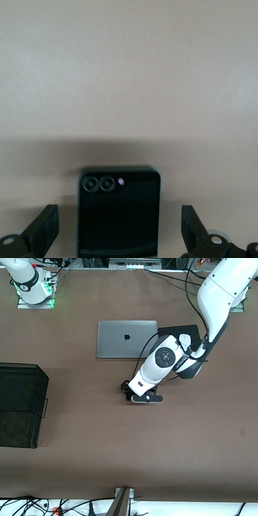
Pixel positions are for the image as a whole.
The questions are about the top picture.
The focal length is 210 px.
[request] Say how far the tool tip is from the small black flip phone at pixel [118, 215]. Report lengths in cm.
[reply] about 1.3 centimetres
